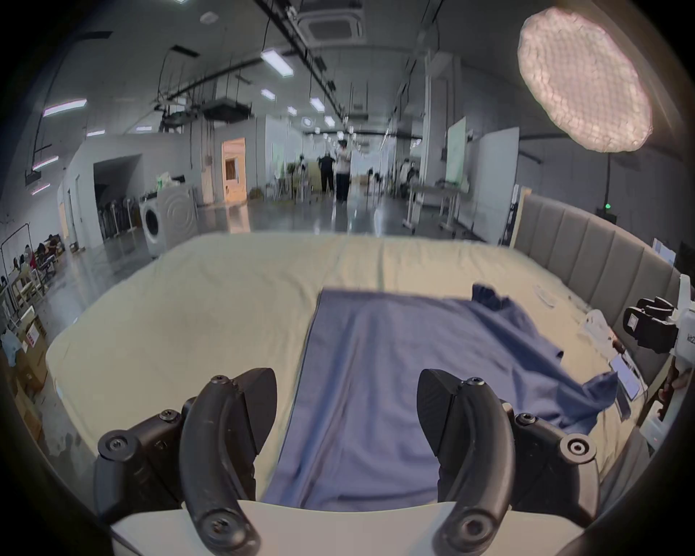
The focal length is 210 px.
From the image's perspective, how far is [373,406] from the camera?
264mm

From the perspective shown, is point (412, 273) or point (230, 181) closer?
point (412, 273)

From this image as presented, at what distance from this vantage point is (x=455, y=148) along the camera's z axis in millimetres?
3194

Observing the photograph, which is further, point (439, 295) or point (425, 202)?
point (425, 202)

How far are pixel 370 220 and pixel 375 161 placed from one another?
396.3 centimetres

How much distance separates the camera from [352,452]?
0.202 metres

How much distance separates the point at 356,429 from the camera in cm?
23.2

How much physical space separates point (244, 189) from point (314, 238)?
6767 mm

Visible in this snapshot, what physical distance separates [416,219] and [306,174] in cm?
369.7

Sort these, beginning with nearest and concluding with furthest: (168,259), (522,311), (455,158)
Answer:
(522,311), (168,259), (455,158)

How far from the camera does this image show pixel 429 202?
210.30 inches

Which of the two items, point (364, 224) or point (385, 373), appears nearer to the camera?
point (385, 373)

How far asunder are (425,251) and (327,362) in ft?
2.221

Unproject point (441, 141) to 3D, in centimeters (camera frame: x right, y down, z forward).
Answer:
(254.7, -373.7, 444.2)

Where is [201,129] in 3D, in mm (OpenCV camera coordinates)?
(-4847, -4966, 4464)

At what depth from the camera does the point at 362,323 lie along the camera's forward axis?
42.9cm

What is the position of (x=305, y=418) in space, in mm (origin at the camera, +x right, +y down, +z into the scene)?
(-59, 196, 242)

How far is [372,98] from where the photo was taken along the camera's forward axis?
212.36 inches

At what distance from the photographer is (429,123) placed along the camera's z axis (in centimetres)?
427.7

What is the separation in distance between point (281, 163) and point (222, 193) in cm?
235.7

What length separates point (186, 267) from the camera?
0.654 meters

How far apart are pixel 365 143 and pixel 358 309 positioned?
7.273m

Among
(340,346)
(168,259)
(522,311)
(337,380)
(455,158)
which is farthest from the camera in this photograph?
(455,158)
